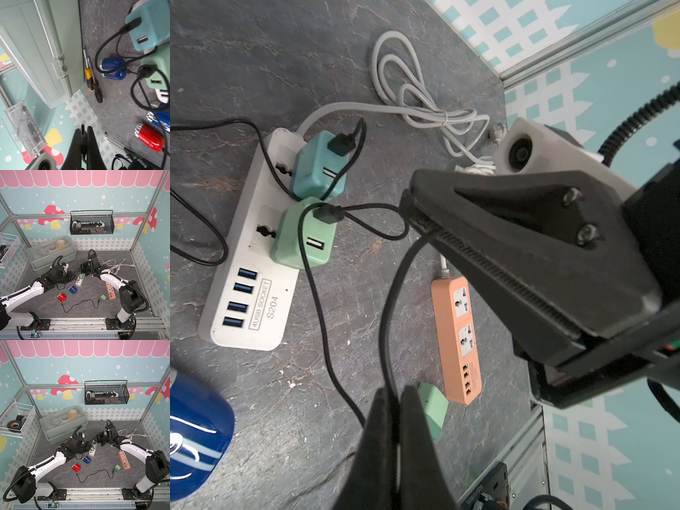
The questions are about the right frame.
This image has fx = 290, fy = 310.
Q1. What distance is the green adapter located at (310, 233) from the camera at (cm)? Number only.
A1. 17.8

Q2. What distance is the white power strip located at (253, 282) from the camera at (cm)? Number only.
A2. 18.8

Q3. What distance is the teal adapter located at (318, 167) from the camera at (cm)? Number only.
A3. 18.8

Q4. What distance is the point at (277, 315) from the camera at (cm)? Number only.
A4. 20.0

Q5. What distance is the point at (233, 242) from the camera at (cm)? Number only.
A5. 18.8

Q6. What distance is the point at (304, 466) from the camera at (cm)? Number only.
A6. 23.8

